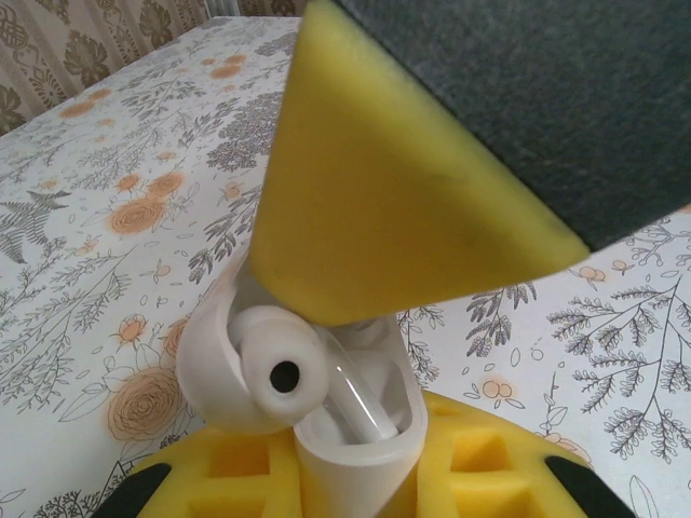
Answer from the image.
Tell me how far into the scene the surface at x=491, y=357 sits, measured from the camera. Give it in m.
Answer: 0.215 m
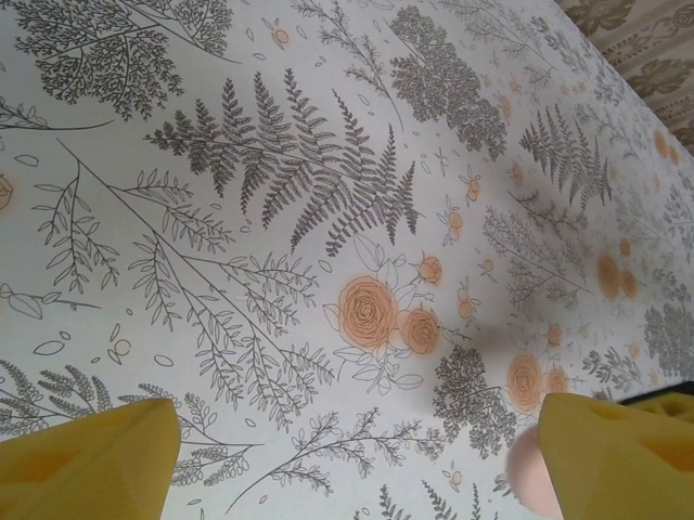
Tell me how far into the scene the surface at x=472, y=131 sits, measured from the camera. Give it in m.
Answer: 0.318 m
